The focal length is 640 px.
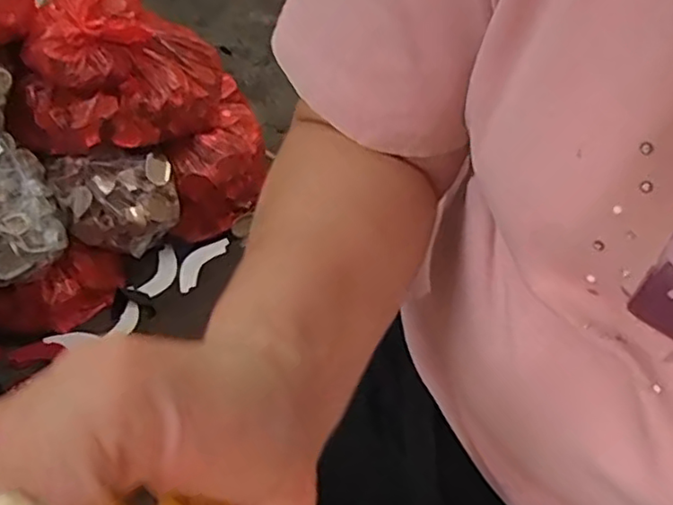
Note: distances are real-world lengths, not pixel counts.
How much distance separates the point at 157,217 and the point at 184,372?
38.61 inches

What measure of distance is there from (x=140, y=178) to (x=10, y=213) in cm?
20.5

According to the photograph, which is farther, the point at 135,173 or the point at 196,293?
the point at 196,293

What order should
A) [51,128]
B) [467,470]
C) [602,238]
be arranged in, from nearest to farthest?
[602,238] → [467,470] → [51,128]

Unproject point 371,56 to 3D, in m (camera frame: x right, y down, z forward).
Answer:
(0.013, -0.077, 0.250)

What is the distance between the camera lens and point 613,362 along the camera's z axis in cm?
22.7

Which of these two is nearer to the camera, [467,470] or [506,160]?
[506,160]

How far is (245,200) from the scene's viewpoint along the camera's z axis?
3.954 feet

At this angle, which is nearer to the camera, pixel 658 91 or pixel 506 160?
pixel 658 91

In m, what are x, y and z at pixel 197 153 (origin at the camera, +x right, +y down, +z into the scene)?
(-0.245, -0.174, 1.116)

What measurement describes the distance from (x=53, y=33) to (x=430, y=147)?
823mm

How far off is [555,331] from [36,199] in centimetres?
90.6

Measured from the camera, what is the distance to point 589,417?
0.763 ft

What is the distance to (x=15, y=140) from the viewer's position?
95.2cm

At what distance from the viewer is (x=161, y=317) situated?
109.5cm

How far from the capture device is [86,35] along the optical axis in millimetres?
933

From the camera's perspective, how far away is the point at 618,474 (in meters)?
0.226

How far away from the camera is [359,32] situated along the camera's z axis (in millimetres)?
248

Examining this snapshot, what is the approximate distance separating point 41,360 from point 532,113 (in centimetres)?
102.0

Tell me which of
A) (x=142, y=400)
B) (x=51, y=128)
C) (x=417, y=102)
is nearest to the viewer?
(x=142, y=400)

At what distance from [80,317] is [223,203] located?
12.58 inches

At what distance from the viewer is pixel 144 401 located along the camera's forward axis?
0.109m

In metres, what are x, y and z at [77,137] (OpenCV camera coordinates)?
(-0.409, -0.181, 0.992)
